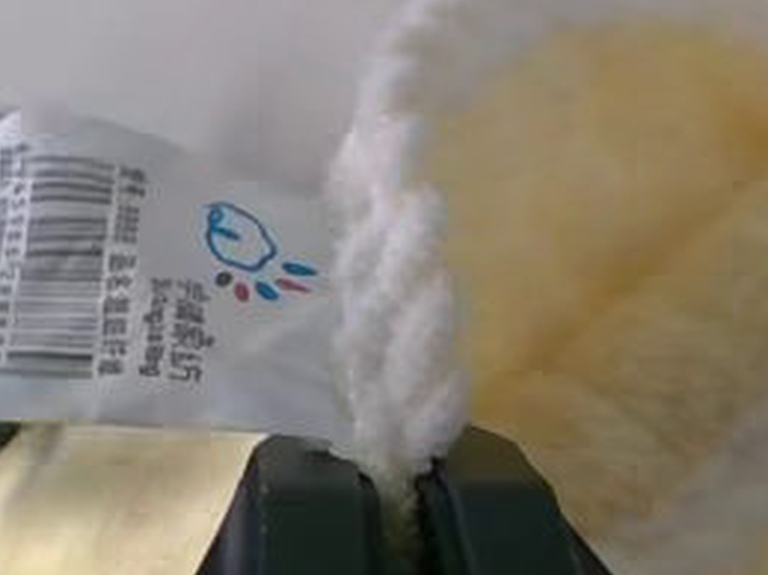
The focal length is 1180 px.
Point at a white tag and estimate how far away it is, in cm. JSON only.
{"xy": [117, 280], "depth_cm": 12.8}
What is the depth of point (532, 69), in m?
0.123
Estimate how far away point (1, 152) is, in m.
0.142
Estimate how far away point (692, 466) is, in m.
0.112
